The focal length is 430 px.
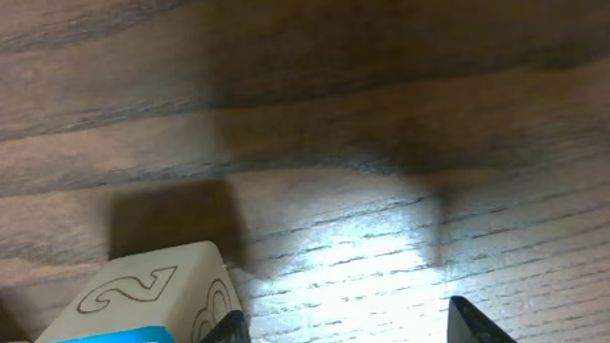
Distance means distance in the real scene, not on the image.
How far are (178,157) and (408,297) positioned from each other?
66 millimetres

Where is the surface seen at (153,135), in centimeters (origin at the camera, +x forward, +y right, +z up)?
(9.8, -3.3, 0.8)

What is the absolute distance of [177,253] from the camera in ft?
0.343

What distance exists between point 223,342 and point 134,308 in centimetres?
2.2

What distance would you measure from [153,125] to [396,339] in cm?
8.2

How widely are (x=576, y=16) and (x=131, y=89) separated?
9.2 cm

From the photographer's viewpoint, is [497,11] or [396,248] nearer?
[497,11]

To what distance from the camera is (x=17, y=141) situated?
0.336ft

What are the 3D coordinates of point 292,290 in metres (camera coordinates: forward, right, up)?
(0.110, -0.003, -0.031)

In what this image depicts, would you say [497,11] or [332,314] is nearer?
[497,11]

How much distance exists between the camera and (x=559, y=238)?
97 millimetres

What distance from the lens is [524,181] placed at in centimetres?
9.3

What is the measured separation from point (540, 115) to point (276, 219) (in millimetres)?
63

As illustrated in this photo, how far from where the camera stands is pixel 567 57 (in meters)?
0.083

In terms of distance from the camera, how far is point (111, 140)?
100 mm

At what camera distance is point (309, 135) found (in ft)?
0.311

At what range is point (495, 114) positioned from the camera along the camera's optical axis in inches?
3.50

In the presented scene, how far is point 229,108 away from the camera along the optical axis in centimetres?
9.5

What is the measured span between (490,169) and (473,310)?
31 mm

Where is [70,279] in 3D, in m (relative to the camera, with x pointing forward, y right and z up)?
(0.115, -0.061, -0.028)
